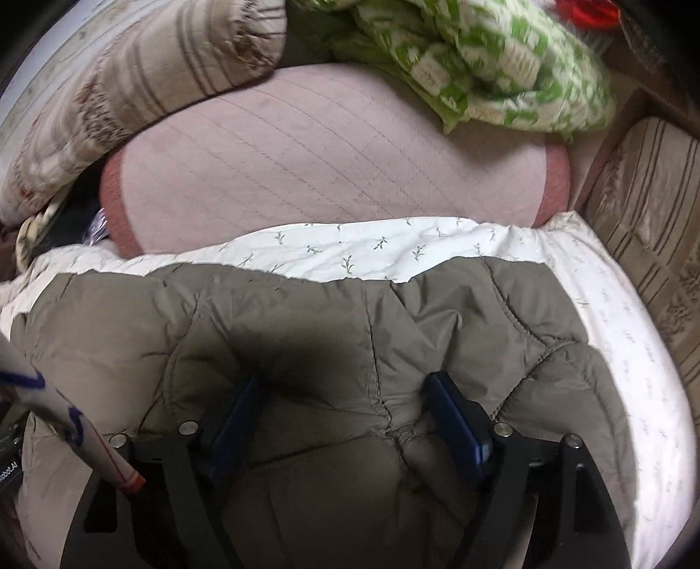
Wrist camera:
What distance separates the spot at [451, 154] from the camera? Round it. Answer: 28 centimeters from the camera.
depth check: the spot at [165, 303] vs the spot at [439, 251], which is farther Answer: The spot at [439, 251] lies farther out.
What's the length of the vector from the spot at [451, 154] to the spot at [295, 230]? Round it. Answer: About 22 centimeters, straight-line.
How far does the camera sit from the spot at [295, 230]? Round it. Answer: Depth: 31 centimeters.
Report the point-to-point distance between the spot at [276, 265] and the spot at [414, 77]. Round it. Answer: Just about 28 centimeters.
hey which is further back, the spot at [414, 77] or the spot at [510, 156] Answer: It would be the spot at [510, 156].
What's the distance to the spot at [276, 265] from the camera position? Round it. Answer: The spot at [276, 265] sits about 28 centimeters away.
